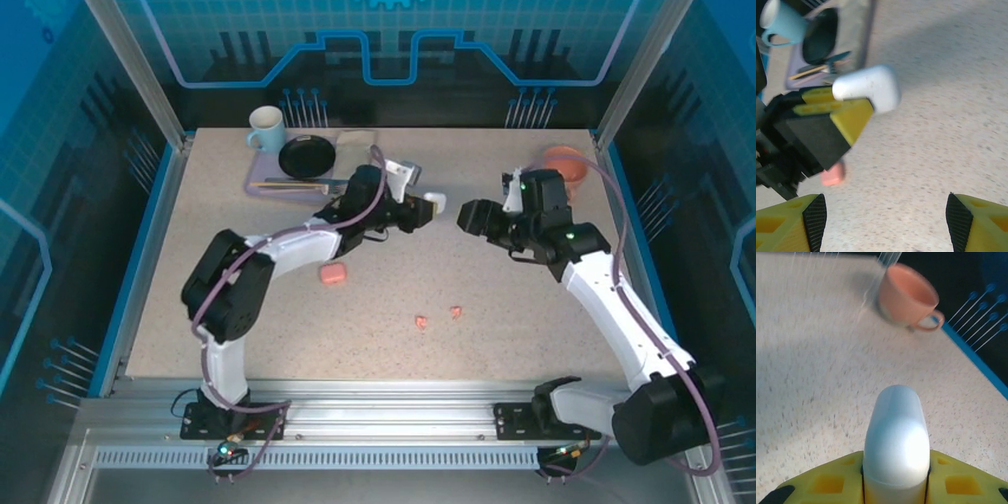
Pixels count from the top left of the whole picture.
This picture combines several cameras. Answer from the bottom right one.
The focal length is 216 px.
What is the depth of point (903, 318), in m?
0.421
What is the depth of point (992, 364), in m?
0.573
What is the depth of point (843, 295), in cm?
41.8
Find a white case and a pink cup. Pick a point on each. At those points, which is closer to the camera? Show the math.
White case: at (896, 429), depth ≈ 6.6 cm
Pink cup: at (906, 299), depth ≈ 37.7 cm
Depths: 6.6 < 37.7
Closer to the camera: white case
